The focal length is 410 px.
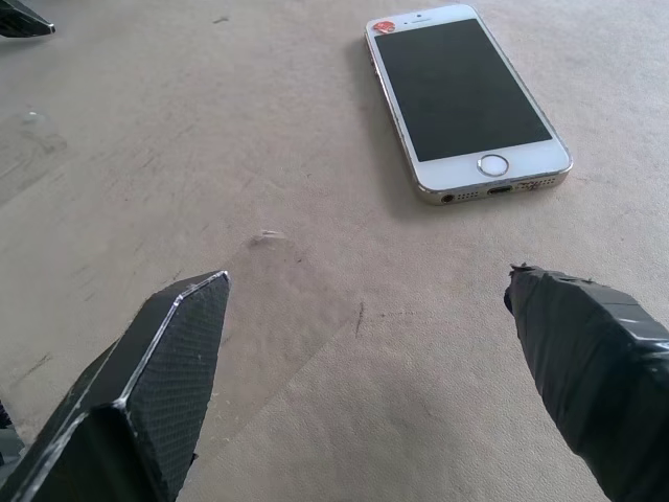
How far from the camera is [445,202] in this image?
0.480ft

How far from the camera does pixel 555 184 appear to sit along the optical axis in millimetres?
147

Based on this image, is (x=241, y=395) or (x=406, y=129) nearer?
(x=241, y=395)

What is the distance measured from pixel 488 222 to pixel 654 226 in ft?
0.172

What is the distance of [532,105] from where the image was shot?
16.2 centimetres

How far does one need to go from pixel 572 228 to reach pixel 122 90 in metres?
0.213

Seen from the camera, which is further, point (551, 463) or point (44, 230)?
point (44, 230)

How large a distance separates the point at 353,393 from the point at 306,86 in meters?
0.146

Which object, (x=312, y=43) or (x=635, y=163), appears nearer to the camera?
(x=635, y=163)

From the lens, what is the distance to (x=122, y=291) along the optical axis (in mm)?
140

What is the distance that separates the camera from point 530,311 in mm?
90

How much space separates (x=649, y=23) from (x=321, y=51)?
153 millimetres

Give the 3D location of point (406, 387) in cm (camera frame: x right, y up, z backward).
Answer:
(2.0, -3.7, -11.0)

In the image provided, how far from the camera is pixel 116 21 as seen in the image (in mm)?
249

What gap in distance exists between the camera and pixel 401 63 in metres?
0.189

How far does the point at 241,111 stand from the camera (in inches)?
7.52

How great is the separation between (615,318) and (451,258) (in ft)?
0.226

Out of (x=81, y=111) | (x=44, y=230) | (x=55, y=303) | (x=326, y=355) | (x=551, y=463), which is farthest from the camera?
(x=81, y=111)

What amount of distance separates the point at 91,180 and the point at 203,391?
0.132m

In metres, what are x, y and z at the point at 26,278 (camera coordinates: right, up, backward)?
(-0.110, -0.010, -0.148)

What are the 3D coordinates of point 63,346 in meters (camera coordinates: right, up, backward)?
(-0.085, -0.031, -0.130)

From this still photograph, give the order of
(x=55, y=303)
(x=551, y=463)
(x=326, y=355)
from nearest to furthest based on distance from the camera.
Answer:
(x=551, y=463)
(x=326, y=355)
(x=55, y=303)

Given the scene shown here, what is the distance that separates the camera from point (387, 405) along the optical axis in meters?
0.108
